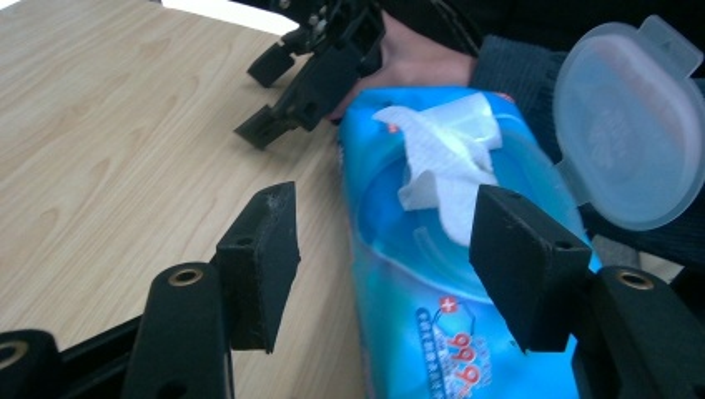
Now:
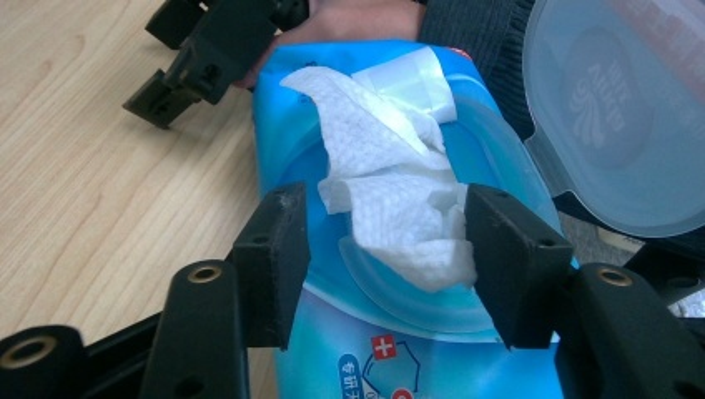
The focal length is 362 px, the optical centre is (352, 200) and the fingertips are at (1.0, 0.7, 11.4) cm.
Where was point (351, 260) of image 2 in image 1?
[423, 245]
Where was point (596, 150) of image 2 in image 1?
[607, 170]
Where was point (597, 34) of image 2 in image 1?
[606, 89]
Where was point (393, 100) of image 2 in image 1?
[453, 132]
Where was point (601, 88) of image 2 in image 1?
[609, 127]
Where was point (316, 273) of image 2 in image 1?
[399, 252]
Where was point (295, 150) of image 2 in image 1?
[378, 166]
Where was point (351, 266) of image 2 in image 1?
[424, 249]
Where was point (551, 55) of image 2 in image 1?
[576, 99]
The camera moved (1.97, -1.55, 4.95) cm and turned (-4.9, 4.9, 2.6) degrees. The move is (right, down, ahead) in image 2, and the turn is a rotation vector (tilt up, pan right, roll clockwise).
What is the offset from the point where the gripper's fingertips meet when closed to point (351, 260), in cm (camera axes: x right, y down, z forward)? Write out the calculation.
Same point in image 1: (423, 245)
Lens distortion: small
Corrected for the turn = (423, 245) rotated by (4.9, -4.9, -2.6) degrees = (392, 211)
Disparity in y = 211 - 260 = -49 px
Pixels from centre = 211 - 200 = 11 px
Depth = (focal length * move down - pixels from centre * move ahead) / disparity = (362 * (-1.55) - 11 * 4.95) / (-49) = (-561.1 - 54.45) / (-49) = -615.55 / (-49) = 12.6 cm
Right of the camera = (x - centre x) * depth / focal length = (351 - 352) * 12.6 / 362 = 0.0 cm
Down from the camera = (y - centre y) * depth / focal length = (260 - 200) * 12.6 / 362 = 2.1 cm
From the fingertips = (right, down, depth) - fingertips = (0.0, 2.1, 12.6) - (1.0, 0.7, 11.4) = (-1.0, 1.4, 1.2) cm
Would the fingertips close on that exact spot? maybe
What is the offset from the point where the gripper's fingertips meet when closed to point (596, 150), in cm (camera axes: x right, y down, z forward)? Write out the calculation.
Same point in image 1: (607, 170)
Lens distortion: small
Corrected for the turn = (607, 170) rotated by (4.9, -4.9, -2.6) degrees = (564, 131)
Disparity in x = 564 - 596 = -32 px
Pixels from centre = 564 - 352 = 212 px
Depth = (focal length * move right - pixels from centre * move ahead) / disparity = (362 * 1.97 - 212 * 4.95) / (-32) = (713.14 - 1049.4) / (-32) = -336.26 / (-32) = 10.5 cm
Right of the camera = (x - centre x) * depth / focal length = (596 - 352) * 10.5 / 362 = 7.1 cm
Down from the camera = (y - centre y) * depth / focal length = (150 - 200) * 10.5 / 362 = -1.5 cm
From the fingertips = (right, down, depth) - fingertips = (7.1, -1.5, 10.5) - (1.0, 0.7, 11.4) = (6.1, -2.2, -0.9) cm
Would the fingertips close on that exact spot? no
